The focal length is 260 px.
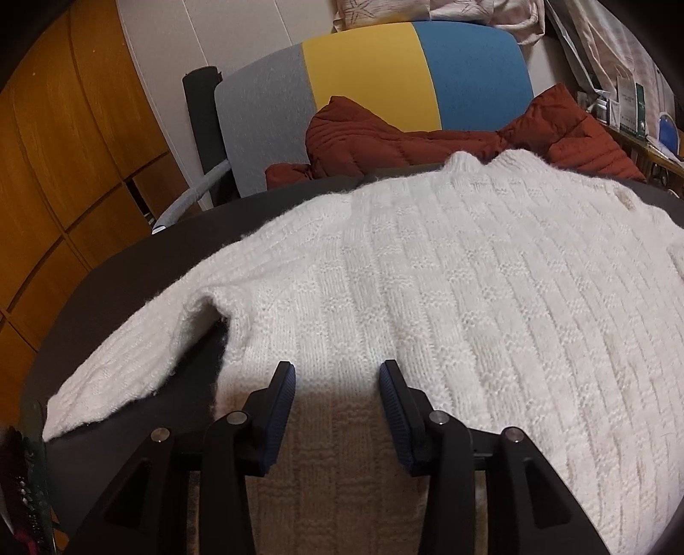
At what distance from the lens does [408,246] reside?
17.4cm

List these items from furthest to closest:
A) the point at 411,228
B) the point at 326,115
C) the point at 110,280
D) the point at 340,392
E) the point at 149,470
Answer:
the point at 326,115 > the point at 110,280 > the point at 411,228 > the point at 340,392 > the point at 149,470

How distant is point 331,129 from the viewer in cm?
53.1

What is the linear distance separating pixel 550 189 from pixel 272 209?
0.33m

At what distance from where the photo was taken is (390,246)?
17.9cm

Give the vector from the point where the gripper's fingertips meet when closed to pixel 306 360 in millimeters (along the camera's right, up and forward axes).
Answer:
(-16, 1, 8)

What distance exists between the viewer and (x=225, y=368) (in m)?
0.14

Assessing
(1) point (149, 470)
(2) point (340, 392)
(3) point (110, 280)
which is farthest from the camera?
(3) point (110, 280)

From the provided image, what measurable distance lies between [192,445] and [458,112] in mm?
928

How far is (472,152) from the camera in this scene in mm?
348

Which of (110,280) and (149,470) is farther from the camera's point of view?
(110,280)

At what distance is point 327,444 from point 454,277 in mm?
116

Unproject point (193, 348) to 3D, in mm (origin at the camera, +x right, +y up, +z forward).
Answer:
(-114, -40, 185)

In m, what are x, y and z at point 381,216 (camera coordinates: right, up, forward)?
(0.037, 0.066, 0.206)

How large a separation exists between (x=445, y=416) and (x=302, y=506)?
0.08 m

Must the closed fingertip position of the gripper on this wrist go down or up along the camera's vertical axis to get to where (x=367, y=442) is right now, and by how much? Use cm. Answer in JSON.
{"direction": "down", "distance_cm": 3.1}

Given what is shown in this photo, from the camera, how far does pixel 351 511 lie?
87 mm

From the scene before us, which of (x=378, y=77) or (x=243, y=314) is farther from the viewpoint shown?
(x=378, y=77)

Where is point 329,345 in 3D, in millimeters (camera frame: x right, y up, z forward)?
(-4, -26, 142)

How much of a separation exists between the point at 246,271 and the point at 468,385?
17.6cm

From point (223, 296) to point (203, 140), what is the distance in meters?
1.07

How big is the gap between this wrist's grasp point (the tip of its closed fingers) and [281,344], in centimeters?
3.6

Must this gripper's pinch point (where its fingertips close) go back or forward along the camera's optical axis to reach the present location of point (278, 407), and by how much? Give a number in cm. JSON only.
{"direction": "back", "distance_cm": 4.0}

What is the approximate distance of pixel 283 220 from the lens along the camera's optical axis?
0.23 meters

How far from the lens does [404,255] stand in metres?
0.17

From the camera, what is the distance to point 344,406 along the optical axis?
0.12 metres

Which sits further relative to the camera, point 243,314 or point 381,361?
point 243,314
